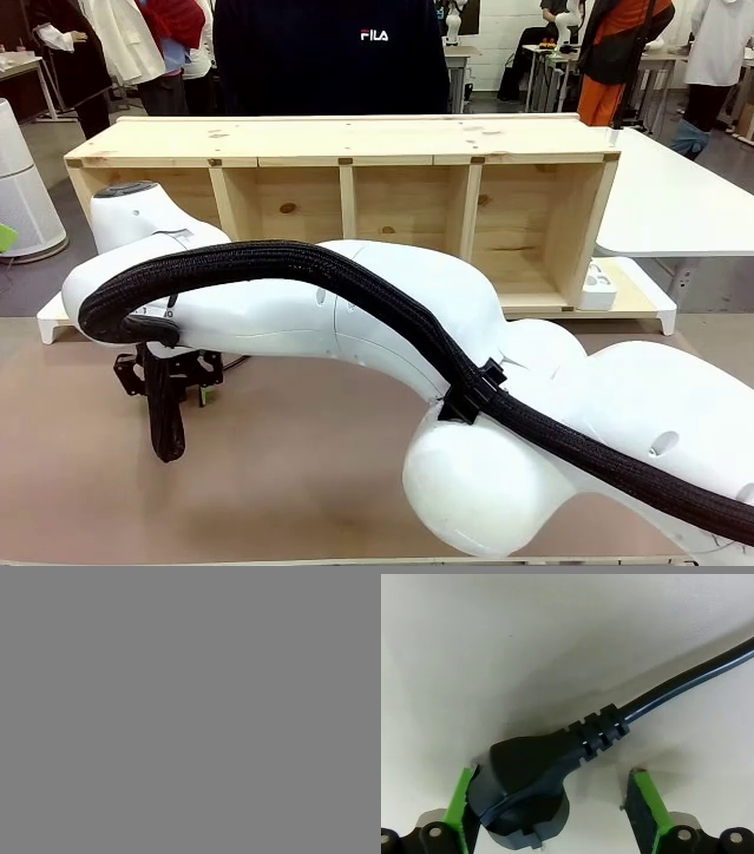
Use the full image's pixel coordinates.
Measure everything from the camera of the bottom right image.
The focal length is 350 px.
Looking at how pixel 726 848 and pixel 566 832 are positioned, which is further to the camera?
pixel 566 832

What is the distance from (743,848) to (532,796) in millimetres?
70

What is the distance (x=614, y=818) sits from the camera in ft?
0.537

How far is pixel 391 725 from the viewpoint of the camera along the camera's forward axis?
147 millimetres

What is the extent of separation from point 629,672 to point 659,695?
0.58 inches

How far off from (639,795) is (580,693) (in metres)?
0.045

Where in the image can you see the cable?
(714, 664)

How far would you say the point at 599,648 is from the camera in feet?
0.415

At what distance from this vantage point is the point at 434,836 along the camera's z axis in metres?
0.094

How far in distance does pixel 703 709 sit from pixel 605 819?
0.070 meters

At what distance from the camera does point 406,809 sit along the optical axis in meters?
0.170

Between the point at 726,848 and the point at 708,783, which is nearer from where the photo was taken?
the point at 726,848

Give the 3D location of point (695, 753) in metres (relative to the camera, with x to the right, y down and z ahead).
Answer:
(0.056, 0.018, 0.145)

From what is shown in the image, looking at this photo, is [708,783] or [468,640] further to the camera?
[708,783]

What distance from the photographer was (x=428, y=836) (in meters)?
0.093

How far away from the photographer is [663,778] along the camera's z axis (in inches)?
5.98

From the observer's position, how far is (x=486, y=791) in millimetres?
114

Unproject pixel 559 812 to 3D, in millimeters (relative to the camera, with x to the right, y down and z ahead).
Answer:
(-3, 35, 122)
